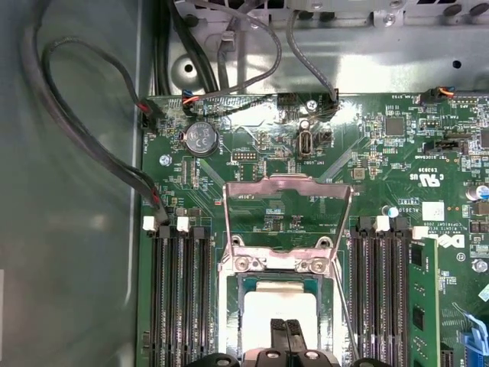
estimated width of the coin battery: 0.9 inches
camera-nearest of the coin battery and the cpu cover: the cpu cover
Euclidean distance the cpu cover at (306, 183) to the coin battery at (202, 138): 3.2 inches
